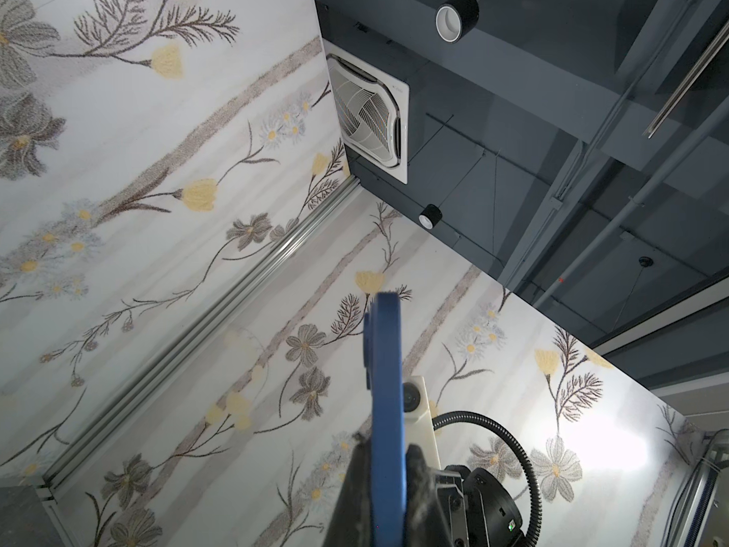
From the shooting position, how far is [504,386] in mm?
774

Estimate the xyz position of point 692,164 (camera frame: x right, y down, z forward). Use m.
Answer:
(1.610, -0.498, 1.539)

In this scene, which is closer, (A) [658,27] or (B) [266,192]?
(B) [266,192]

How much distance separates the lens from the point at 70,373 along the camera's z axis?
2.314 feet

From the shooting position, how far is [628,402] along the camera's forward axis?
734mm

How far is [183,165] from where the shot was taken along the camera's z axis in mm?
643

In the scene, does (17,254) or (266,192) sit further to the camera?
(266,192)

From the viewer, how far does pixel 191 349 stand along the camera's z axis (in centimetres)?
87.2

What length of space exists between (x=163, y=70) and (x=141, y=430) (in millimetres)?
706

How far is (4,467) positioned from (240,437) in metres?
0.404

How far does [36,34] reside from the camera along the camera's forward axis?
0.416 m

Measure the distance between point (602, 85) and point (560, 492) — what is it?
1799 millimetres

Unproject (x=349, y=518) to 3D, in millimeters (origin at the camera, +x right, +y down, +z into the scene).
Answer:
(-3, 44, 68)

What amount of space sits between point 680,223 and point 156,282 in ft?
9.536

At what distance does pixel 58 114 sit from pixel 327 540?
0.614 m

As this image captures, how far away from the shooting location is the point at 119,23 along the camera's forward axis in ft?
1.520

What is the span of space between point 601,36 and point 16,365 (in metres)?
2.596

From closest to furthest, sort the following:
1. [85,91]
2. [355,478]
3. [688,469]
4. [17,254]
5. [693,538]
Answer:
[355,478]
[85,91]
[17,254]
[693,538]
[688,469]

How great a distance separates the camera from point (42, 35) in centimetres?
41.9

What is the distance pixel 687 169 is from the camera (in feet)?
5.156

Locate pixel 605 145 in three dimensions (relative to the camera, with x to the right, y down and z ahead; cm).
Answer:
(136.7, -68.1, 181.5)

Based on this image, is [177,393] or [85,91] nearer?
[85,91]

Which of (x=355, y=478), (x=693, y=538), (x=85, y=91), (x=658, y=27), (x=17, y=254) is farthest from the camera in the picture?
(x=658, y=27)
